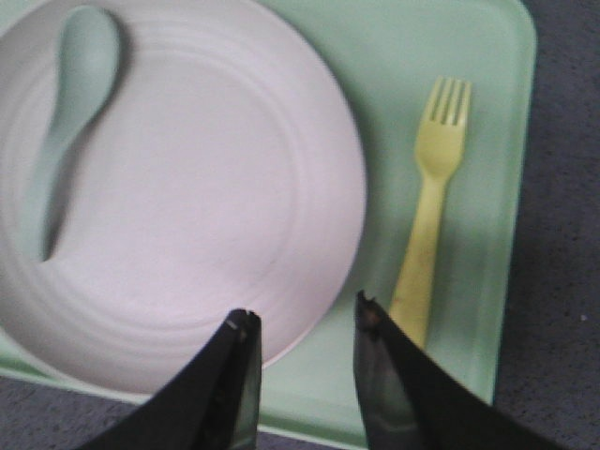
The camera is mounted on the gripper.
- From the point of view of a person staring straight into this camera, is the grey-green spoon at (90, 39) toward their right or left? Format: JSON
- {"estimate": "right"}
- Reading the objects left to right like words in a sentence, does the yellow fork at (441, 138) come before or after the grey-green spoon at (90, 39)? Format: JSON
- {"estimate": "after"}
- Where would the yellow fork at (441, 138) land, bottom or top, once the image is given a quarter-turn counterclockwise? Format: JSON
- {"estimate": "top"}
